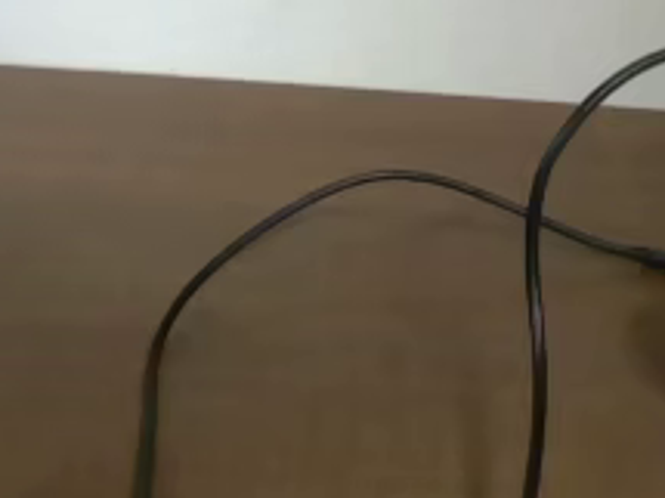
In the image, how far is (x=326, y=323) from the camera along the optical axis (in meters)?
0.419

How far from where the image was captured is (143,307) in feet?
1.410

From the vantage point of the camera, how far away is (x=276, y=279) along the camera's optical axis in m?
0.445

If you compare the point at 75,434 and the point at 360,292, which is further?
the point at 360,292

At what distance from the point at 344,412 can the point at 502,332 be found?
82 mm

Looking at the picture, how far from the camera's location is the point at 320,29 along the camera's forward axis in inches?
23.94

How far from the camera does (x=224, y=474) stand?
1.140ft

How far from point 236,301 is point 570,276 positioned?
0.486ft

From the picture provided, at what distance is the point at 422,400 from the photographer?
1.241 ft

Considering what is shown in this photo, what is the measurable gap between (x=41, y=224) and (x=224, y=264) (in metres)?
0.091

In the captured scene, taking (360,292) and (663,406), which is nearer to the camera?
(663,406)

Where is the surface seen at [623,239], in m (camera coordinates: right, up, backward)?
(0.143, 0.004, -0.477)

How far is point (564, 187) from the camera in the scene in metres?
0.520

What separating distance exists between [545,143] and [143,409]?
0.955 feet

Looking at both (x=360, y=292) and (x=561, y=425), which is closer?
(x=561, y=425)

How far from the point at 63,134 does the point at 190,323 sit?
0.630 feet

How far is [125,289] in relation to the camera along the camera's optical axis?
0.441 meters

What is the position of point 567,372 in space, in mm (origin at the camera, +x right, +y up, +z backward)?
(94, -49, -391)

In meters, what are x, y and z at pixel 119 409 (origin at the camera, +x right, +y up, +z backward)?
(-0.074, -0.057, -0.376)

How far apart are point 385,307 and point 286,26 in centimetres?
24.5

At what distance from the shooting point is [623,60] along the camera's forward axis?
0.595 metres
